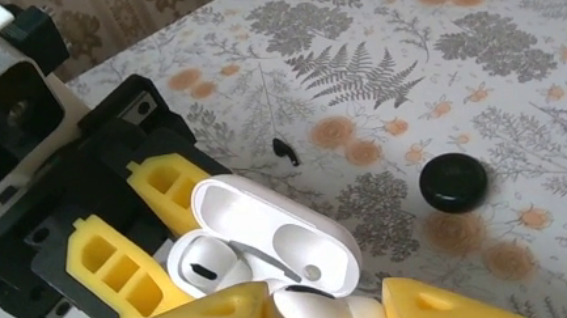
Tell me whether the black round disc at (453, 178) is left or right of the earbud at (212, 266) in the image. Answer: Right
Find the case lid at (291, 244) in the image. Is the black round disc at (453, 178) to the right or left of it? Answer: Right
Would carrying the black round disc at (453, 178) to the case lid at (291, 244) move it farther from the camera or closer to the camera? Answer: Closer
